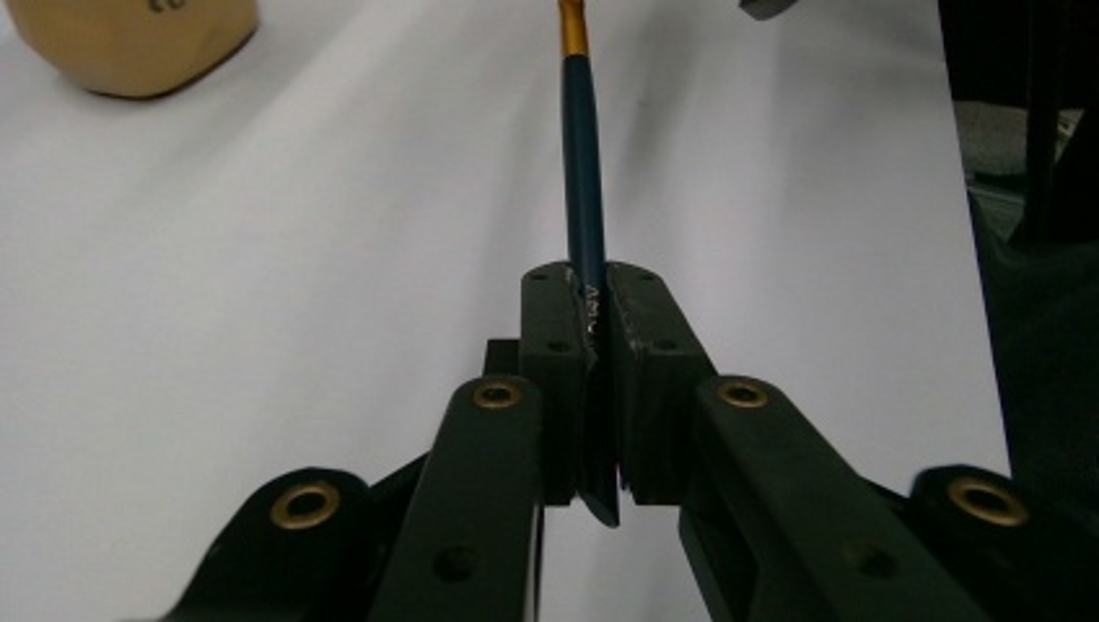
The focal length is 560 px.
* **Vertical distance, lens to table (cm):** 13.8
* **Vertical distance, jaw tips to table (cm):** 4.1
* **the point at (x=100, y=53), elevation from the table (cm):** 2.2
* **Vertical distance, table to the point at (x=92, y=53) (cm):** 2.2
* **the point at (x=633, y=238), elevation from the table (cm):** 0.0
